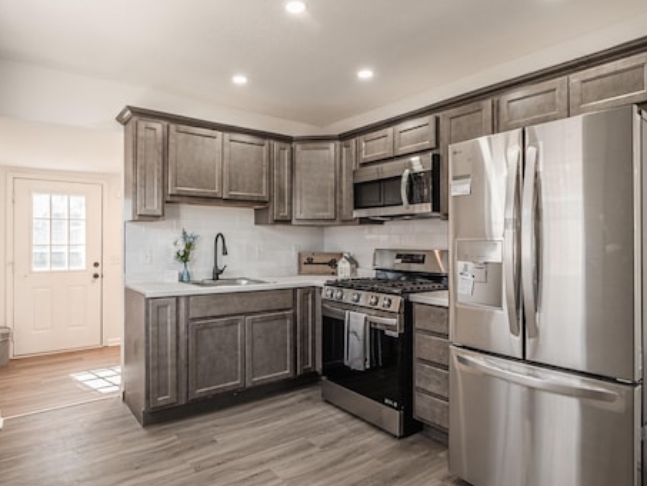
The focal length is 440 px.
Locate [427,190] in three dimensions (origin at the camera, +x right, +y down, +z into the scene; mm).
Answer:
(758, -391, 3308)

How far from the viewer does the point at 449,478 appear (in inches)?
101

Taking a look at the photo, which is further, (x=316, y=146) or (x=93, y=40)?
(x=316, y=146)

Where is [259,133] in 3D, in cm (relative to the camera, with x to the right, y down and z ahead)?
(-58, -99, 389)

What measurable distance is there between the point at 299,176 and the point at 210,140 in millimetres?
929

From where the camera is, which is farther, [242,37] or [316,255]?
[316,255]

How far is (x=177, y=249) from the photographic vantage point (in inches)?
149

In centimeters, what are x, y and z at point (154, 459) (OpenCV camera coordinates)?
(-101, 129, 265)

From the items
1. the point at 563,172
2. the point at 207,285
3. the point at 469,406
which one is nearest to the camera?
the point at 563,172

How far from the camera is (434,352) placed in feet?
9.41

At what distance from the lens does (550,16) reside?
251 cm

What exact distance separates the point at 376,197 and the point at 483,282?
1651 millimetres

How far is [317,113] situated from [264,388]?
260 cm

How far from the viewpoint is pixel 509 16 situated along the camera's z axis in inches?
98.3

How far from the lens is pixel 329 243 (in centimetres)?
472

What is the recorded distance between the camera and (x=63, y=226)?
502cm

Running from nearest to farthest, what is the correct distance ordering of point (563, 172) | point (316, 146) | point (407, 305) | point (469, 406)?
point (563, 172) → point (469, 406) → point (407, 305) → point (316, 146)

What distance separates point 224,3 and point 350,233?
263cm

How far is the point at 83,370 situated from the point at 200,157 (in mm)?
2525

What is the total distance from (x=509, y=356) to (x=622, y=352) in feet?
1.50

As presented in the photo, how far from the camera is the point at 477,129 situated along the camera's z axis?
299 cm

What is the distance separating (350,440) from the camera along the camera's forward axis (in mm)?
2960
